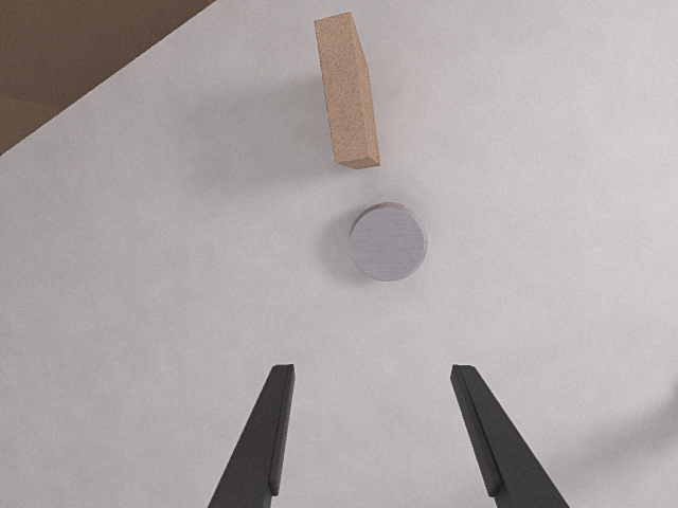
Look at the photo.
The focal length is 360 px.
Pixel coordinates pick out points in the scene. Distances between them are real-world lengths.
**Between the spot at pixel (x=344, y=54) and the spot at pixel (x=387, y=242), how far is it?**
18.4 centimeters

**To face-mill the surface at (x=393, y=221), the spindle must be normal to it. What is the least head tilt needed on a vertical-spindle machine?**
0 degrees

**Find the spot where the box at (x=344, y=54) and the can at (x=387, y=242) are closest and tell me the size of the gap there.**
4.0 centimeters

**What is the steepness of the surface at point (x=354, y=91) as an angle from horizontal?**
1 degree

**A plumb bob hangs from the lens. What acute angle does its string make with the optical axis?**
15 degrees

